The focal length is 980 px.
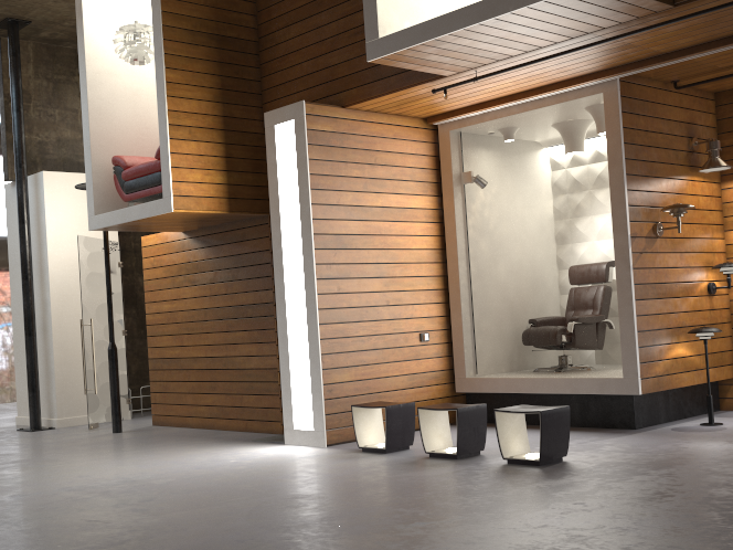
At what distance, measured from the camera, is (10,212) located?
1269 cm

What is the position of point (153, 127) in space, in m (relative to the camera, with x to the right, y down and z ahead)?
(-2.34, -1.62, 10.70)

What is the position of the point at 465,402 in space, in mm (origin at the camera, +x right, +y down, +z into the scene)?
(997, 1292, 9945)

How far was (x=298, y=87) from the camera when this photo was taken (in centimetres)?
951

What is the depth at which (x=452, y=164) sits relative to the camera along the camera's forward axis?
9801mm

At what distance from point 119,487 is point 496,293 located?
465cm

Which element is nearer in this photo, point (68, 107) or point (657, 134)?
point (657, 134)

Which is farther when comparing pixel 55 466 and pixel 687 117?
pixel 687 117

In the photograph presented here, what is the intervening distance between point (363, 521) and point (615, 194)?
4.35 meters

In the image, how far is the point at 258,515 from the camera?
566cm

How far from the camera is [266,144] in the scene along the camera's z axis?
29.9 ft

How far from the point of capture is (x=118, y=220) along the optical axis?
383 inches

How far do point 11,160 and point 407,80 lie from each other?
21.0ft

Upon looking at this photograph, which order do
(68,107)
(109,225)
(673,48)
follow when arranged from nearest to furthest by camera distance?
(673,48)
(109,225)
(68,107)

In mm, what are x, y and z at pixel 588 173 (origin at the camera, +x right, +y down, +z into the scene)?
(2368, -1075, 10648)

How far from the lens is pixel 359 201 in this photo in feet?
29.9

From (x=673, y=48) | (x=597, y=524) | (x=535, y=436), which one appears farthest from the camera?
(x=535, y=436)

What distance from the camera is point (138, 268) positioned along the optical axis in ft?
45.0

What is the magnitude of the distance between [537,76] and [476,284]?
2.33 m

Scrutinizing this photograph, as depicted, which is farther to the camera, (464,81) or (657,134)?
(657,134)

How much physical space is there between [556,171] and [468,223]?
1.60m

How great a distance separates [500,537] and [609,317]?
6062 millimetres

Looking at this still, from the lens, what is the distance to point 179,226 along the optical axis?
1042 cm
